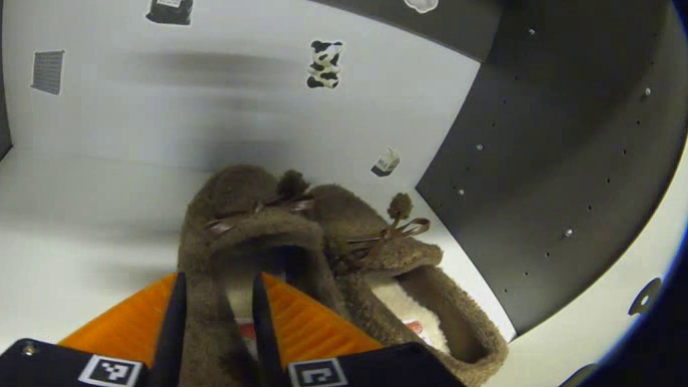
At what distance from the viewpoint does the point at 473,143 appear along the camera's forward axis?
1.102 ft

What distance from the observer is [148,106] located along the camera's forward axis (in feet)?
0.689

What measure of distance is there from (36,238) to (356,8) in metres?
0.317

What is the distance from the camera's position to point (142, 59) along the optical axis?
0.181 metres

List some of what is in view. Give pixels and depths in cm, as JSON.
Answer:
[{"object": "white shoe cabinet", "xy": [55, 247], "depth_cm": 14.8}]

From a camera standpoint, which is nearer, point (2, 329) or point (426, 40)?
point (2, 329)

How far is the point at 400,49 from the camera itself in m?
0.265

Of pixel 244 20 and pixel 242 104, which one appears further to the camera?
pixel 242 104

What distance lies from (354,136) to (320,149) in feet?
0.120

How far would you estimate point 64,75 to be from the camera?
0.521 feet

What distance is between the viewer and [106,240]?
175 mm

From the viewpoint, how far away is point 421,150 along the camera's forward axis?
1.218ft

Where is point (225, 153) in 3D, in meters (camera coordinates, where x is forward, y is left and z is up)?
(0.272, 0.106, 0.040)

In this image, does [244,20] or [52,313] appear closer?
[52,313]

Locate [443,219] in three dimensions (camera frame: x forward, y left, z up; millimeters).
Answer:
(368, -119, -37)

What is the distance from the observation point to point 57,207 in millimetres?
169

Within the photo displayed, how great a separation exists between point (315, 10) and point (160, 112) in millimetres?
159

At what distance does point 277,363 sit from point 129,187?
220 mm
